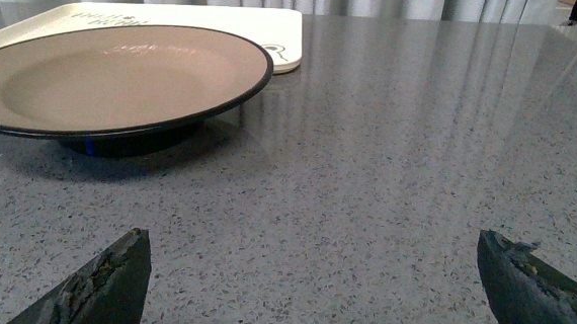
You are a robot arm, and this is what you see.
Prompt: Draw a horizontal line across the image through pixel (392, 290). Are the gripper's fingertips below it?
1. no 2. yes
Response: 1.

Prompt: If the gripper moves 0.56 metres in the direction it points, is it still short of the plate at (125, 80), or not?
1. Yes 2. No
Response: 2.

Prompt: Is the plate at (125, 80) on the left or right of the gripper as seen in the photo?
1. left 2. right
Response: 1.

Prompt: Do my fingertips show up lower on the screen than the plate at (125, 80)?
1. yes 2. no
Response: 1.

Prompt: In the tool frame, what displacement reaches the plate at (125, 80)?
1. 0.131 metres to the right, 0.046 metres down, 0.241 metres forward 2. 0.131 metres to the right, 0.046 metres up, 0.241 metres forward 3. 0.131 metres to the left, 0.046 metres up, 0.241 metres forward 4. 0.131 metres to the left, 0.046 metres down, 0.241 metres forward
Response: 4.

